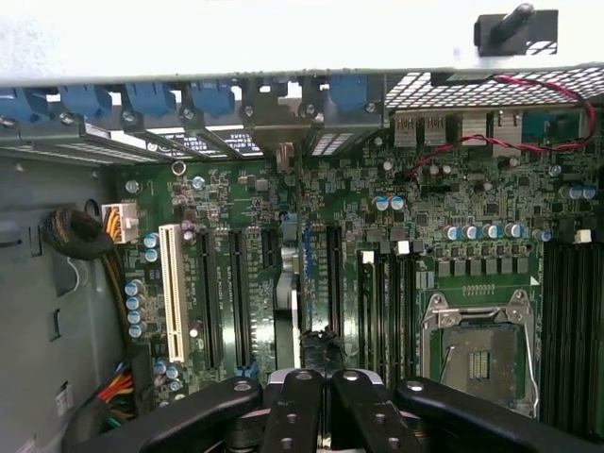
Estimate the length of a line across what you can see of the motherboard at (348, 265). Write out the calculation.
True span ≈ 29.4 cm
Opposite edges: (124, 258), (572, 273)
Apparent span = √((572 − 124)² + (273 − 258)²) = 448 px
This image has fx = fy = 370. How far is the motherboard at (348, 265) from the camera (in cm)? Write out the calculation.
Distance = focal length × true span / apparent span = 370 × 29.4 / 448 = 24.3 cm
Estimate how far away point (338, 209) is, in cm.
23.8
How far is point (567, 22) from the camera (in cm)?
8.5
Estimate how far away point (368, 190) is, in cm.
23.7
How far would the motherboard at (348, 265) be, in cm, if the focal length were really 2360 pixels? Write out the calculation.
Distance = focal length × true span / apparent span = 2360 × 29.4 / 448 = 154.9 cm
